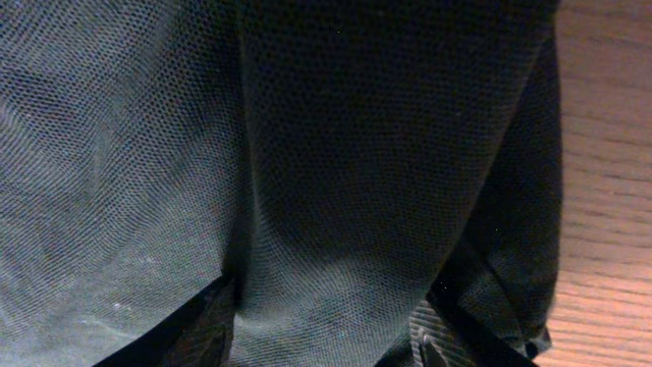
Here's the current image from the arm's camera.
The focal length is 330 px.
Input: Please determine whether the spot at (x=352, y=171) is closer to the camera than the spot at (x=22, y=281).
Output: yes
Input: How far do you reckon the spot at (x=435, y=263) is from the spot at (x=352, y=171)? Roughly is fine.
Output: Looks like 3 cm.
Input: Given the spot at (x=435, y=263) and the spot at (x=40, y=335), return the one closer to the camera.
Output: The spot at (x=435, y=263) is in front.
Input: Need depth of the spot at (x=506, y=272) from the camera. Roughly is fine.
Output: Roughly 8 cm.
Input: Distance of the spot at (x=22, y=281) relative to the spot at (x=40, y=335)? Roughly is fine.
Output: 3 cm
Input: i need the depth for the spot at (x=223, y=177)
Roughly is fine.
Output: Looks like 8 cm.
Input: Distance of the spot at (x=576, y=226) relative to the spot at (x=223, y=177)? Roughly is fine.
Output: Best guess: 8 cm.
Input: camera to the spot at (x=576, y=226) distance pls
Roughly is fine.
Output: Approximately 8 cm.
